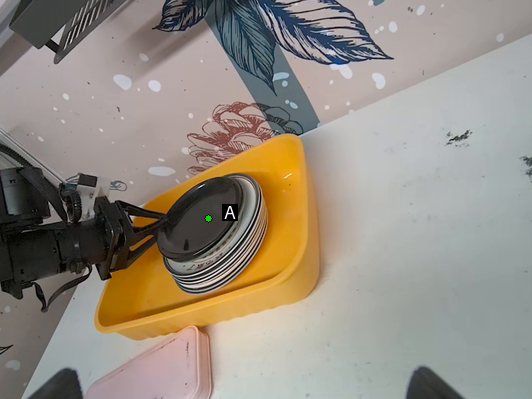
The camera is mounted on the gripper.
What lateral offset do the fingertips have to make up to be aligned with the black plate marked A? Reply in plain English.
Roughly 4.9 cm to the left for the black plate marked A.

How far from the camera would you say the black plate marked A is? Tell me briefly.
49.5 cm from the camera.

